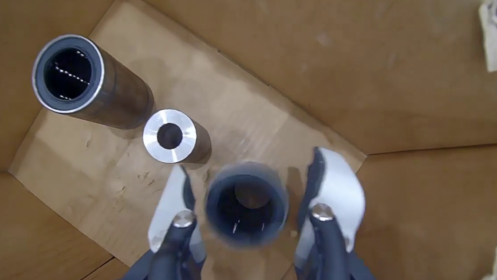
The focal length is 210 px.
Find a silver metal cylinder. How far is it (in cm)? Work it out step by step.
Location: (76, 79)
Edge pixels: (84, 119), (102, 49)
Size in the image = sqrt((102 - 84)^2 + (119 - 49)^2) = 72 px
Physical size: about 4.7 cm
Distance from the camera = focal length * physical size / size in the image = 210 * 4.7 / 72 = 13.7 cm
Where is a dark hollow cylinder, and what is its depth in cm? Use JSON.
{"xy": [247, 197], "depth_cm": 19.0}
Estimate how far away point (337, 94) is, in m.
0.137
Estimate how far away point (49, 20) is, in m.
0.155
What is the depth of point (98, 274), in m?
0.169
